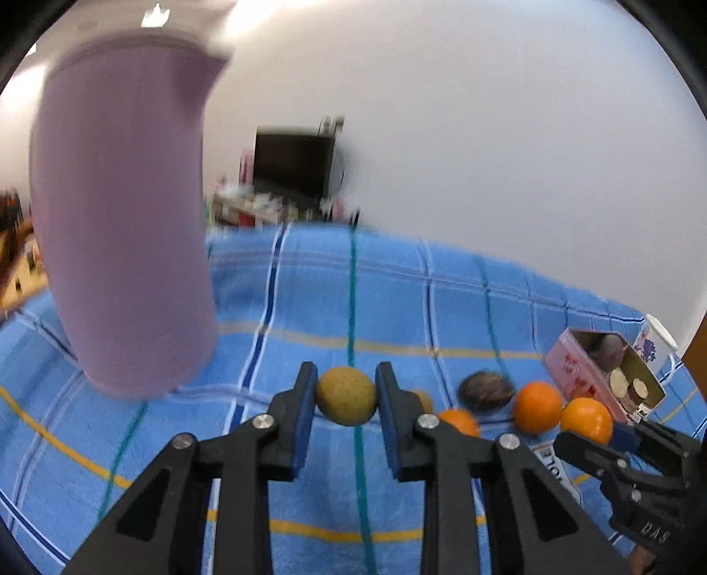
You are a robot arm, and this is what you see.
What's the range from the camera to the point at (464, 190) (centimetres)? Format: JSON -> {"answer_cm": 116.7}
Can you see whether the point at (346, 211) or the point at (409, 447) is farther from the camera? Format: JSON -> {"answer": "point at (346, 211)"}
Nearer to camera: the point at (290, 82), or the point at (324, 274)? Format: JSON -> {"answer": "point at (324, 274)"}
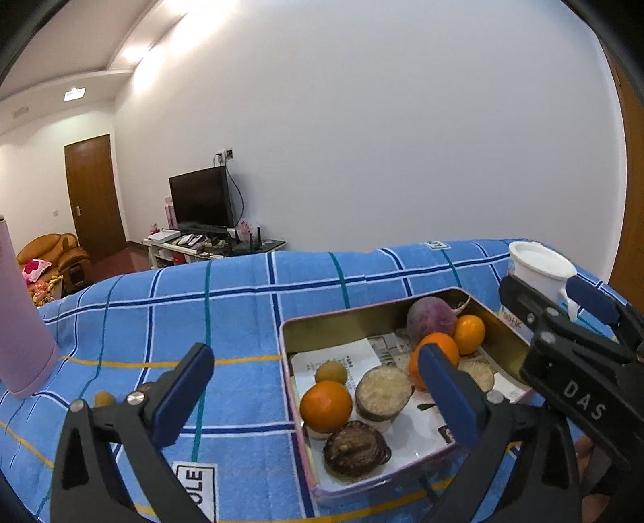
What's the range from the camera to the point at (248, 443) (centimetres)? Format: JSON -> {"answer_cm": 14.6}
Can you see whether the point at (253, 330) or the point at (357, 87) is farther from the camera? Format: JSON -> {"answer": "point at (357, 87)"}
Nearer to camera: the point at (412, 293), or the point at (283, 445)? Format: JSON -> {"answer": "point at (283, 445)"}
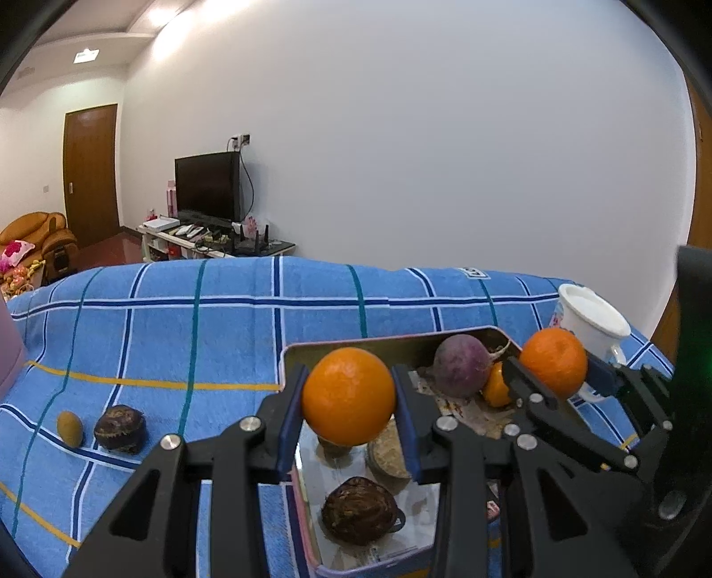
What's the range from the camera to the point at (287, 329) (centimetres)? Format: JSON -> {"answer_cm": 23.4}
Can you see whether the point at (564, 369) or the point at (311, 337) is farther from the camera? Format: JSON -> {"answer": "point at (311, 337)"}
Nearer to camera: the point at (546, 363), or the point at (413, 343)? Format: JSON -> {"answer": "point at (546, 363)"}
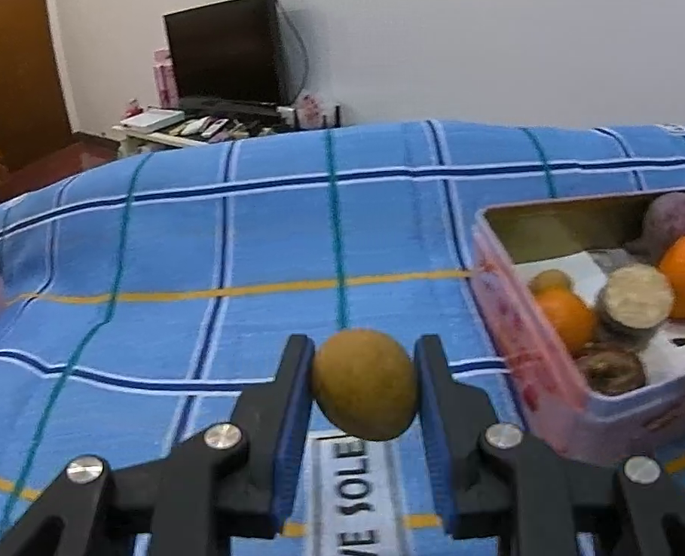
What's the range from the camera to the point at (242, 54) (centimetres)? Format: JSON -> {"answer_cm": 162.5}
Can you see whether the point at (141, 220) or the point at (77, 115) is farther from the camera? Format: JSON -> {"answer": "point at (77, 115)"}
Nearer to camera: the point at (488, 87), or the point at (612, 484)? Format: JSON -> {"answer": "point at (612, 484)"}
